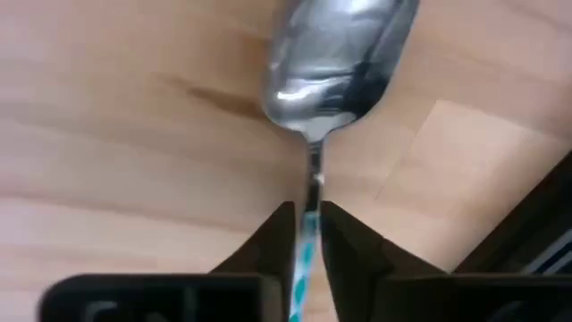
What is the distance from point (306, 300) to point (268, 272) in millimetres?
106

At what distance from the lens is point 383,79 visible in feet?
0.285

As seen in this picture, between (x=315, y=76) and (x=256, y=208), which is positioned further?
(x=256, y=208)

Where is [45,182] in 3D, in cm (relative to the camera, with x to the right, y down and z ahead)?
(-8.1, 0.6, 9.8)

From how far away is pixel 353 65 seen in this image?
0.272ft

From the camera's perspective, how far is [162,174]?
10.2 cm

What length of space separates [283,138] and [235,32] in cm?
3.7

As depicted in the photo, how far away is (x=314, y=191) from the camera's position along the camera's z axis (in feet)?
0.368

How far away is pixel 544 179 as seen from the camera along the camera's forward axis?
12.7 centimetres

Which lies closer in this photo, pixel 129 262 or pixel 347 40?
pixel 347 40

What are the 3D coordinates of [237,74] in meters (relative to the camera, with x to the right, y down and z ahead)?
(-0.014, -0.027, 0.087)

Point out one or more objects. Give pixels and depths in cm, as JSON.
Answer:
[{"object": "bowl", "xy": [335, 54], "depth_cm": 8.1}]

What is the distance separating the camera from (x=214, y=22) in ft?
0.259

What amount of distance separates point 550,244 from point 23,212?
21.7cm

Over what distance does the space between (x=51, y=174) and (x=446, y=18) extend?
13.6cm

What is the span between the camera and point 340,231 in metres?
0.081

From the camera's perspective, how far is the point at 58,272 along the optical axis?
4.73 inches
